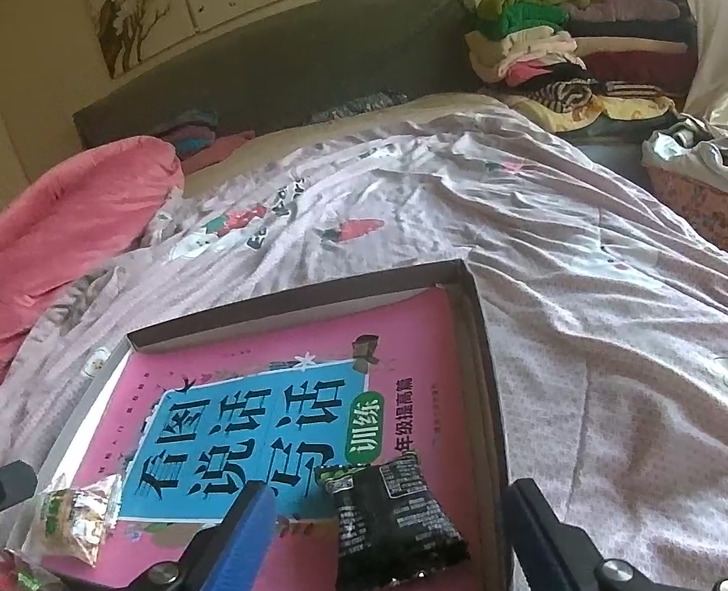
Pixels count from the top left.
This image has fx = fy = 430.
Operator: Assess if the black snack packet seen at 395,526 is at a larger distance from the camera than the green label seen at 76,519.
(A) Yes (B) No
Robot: B
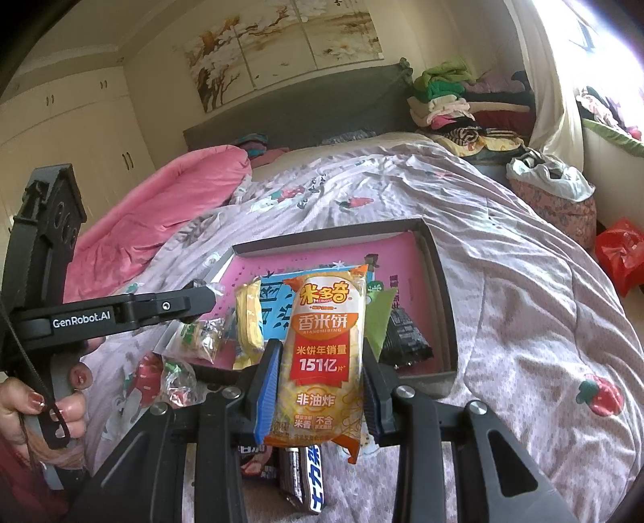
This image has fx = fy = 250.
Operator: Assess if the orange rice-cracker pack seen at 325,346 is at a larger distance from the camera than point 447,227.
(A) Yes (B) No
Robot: B
